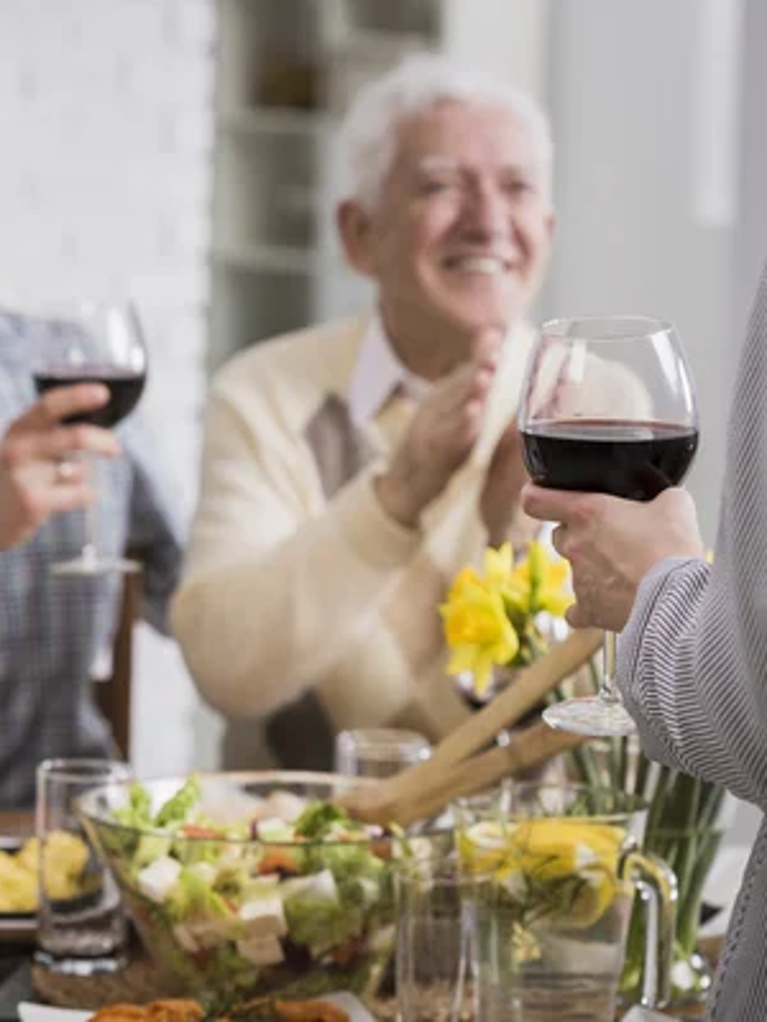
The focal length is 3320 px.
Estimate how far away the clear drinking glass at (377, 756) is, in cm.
228.4
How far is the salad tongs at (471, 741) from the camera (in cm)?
208.9
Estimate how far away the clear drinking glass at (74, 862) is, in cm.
211.2
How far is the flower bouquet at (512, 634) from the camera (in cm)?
213.1
